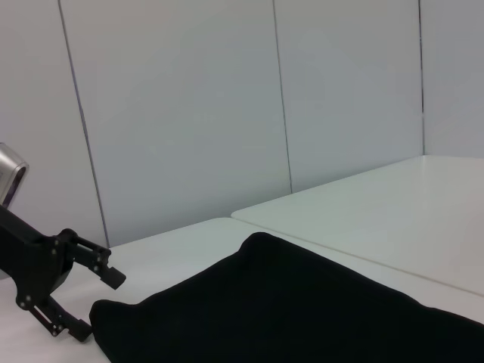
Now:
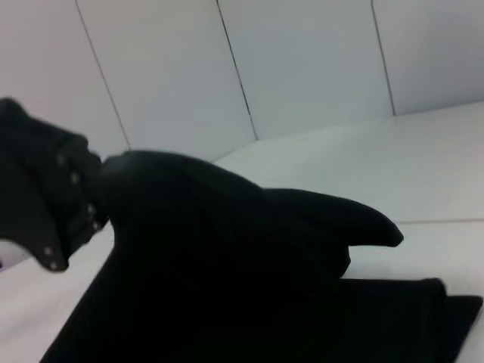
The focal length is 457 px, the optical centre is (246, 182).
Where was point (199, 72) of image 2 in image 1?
[377, 70]
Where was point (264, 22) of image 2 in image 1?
[470, 24]
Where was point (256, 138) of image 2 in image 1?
[423, 152]
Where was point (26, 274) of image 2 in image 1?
[165, 249]
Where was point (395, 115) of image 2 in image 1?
out of view
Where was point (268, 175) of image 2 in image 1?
[439, 206]
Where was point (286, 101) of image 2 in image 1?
[473, 119]
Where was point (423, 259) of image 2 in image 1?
out of view
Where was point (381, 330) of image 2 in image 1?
out of view
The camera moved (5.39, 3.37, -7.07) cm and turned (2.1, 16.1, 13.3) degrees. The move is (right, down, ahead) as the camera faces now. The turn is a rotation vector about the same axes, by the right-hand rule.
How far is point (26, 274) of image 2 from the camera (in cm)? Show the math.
Same point in image 1: (165, 249)
Lens distortion: small
With the camera's turn undone = (165, 249) rotated by (-2.1, -16.1, -13.3) degrees = (44, 308)
Shift in y = 308 − 274 = 34 px
Pixels from centre = 308 − 182 = 126 px
Depth = (focal length × move down − pixels from centre × move ahead) ÷ shift = (457 × 3.37 − 126 × (-7.07)) ÷ 34 = (1540.09 − (-890.82)) ÷ 34 = 2430.91 ÷ 34 = 71.5 cm
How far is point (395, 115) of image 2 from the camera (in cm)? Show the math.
Same point in image 1: out of view, so can't triangulate
Depth by eye ≈ 103.5 cm
